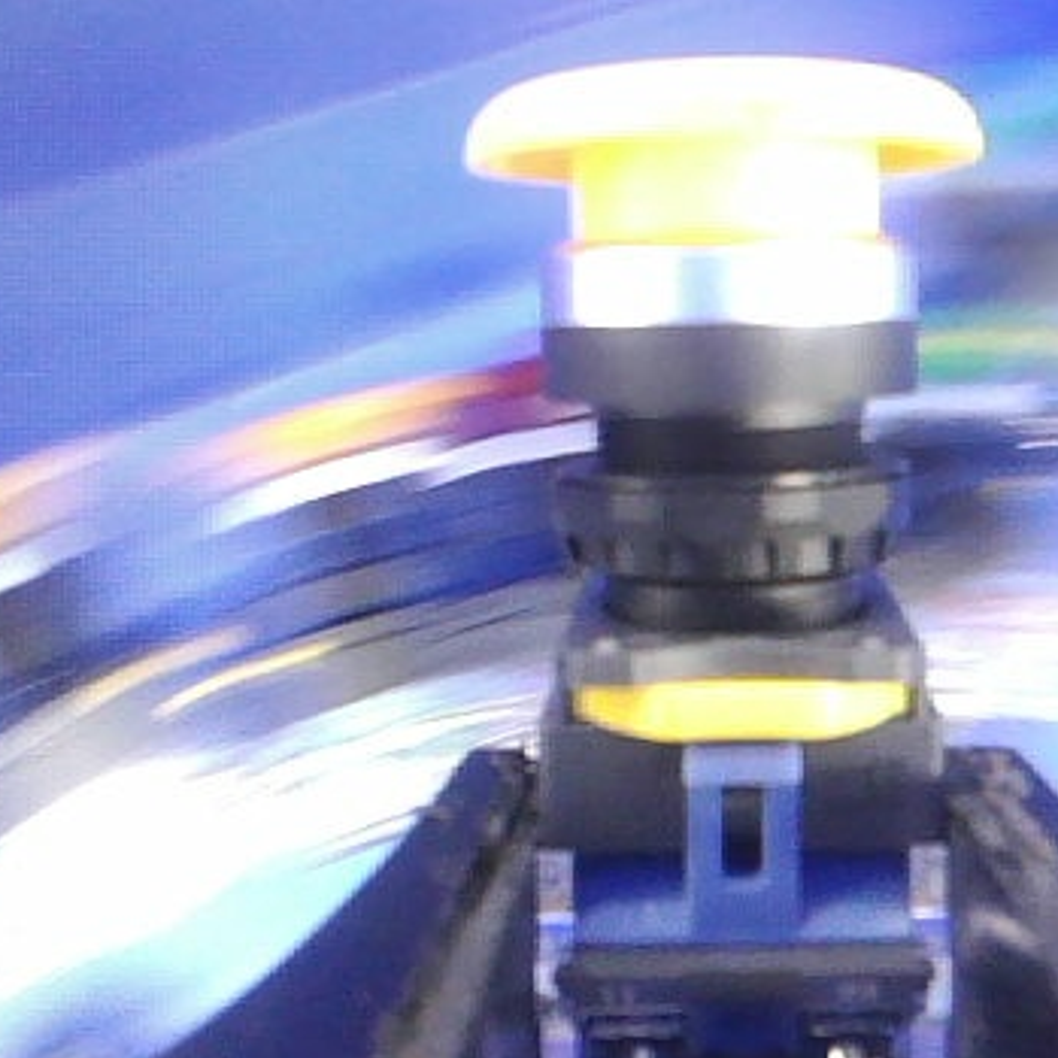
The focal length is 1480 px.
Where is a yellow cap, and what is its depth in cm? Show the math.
Pixel: (680, 153)
Opposite edges: (468, 151), (980, 151)
Span in pixels = 980 - 468 = 512 px
Real span ≈ 3.9 cm
Distance = focal length · real span / span in pixels = 1480 · 3.9 / 512 = 11.3 cm
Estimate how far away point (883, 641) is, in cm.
11.1
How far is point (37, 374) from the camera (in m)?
0.281
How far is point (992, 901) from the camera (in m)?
0.102
